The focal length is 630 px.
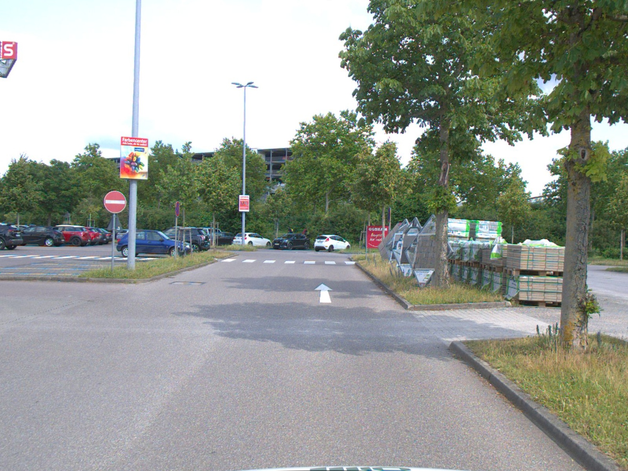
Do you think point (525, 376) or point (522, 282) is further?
point (522, 282)

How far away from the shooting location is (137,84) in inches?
772

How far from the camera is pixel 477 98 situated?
473 inches

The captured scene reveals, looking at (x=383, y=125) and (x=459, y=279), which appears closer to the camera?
(x=383, y=125)

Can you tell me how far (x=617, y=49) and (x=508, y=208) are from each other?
42.7 m

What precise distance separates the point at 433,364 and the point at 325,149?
69.1m

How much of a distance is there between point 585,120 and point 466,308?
611cm

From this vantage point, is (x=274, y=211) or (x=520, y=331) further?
(x=274, y=211)

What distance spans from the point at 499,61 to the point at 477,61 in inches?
13.1

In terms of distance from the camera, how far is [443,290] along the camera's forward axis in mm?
13928

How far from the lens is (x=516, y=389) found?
19.2ft

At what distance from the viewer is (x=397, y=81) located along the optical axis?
13.4m

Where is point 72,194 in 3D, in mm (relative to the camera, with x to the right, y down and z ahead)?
(-20522, -3361, 54223)

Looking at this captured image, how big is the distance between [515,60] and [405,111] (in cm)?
601

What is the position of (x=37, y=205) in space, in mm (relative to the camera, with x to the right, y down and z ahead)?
(-21744, -2222, 50317)

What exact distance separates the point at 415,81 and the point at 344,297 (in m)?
4.88

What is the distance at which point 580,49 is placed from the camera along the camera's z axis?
6468 millimetres

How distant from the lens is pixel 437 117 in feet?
48.4

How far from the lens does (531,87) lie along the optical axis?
8740mm

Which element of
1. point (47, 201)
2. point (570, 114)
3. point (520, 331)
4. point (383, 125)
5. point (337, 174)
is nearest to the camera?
point (570, 114)

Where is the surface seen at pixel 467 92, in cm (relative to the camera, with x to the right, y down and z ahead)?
(299, -266, 1230)

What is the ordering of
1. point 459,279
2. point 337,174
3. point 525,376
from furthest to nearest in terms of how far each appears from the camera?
point 337,174 > point 459,279 > point 525,376

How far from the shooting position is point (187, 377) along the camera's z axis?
671 cm
